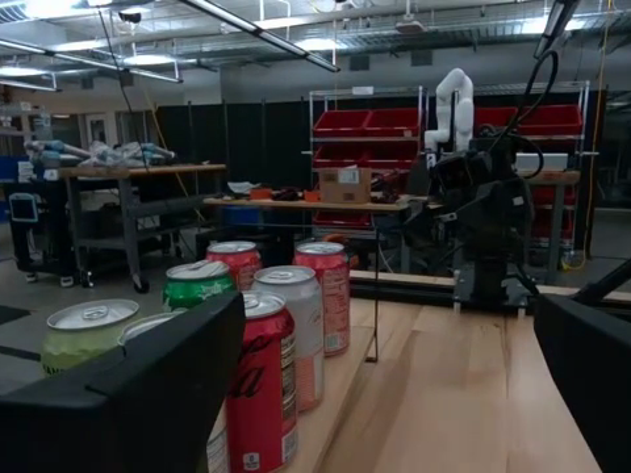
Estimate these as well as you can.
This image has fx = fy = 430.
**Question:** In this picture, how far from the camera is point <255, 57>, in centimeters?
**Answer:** The camera is 511.0 cm from point <255, 57>.

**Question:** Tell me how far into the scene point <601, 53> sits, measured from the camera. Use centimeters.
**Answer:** 433.0 cm, roughly.

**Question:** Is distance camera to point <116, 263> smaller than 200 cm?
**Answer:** no

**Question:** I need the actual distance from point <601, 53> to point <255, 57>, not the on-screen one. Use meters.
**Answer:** I get 3.882 m.

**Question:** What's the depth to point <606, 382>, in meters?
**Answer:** The depth is 0.076 m.

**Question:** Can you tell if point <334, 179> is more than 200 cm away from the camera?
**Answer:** yes

